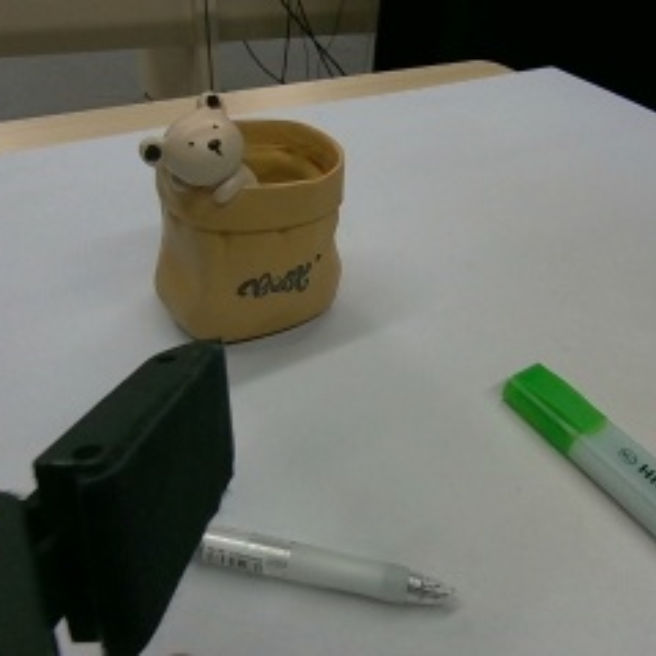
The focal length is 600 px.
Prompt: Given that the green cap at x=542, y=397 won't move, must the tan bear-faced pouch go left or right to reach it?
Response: right

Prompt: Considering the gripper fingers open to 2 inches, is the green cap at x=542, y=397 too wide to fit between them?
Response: No

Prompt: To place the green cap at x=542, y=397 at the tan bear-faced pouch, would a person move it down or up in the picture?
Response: up

